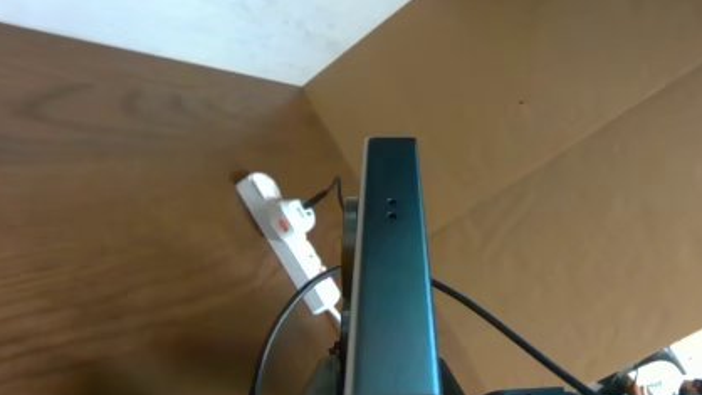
Q1. Tell me: the spot at pixel (84, 294) or the spot at pixel (398, 63), which is nearer the camera? Use a full sentence.
A1. Weighing the spot at pixel (84, 294) against the spot at pixel (398, 63) for camera distance, the nearer is the spot at pixel (84, 294).

Q2. i need the depth for the spot at pixel (373, 91)
I need it in millimetres. Use a full sentence.
A2. The spot at pixel (373, 91) is at a depth of 1143 millimeters.

Q3. Compute the depth of the spot at pixel (259, 7) in camera coordinates. I need it in millimetres. Use a full sentence.
A3. From where the picture was taken, the spot at pixel (259, 7) is about 819 millimeters away.

Q4. Where along the depth axis is the spot at pixel (518, 252), counting from the camera, in millimetres? Use a full sentence.
A4. The camera depth at the spot at pixel (518, 252) is 1048 millimeters.

Q5. Find the depth of the spot at pixel (279, 98). I need it in millimetres. Use a full sentence.
A5. From the lens, the spot at pixel (279, 98) is about 1083 millimeters away.

Q6. What's the camera's distance to the spot at pixel (670, 232), in millimetres? Use a full sentence.
A6. The distance between the lens and the spot at pixel (670, 232) is 943 millimeters.

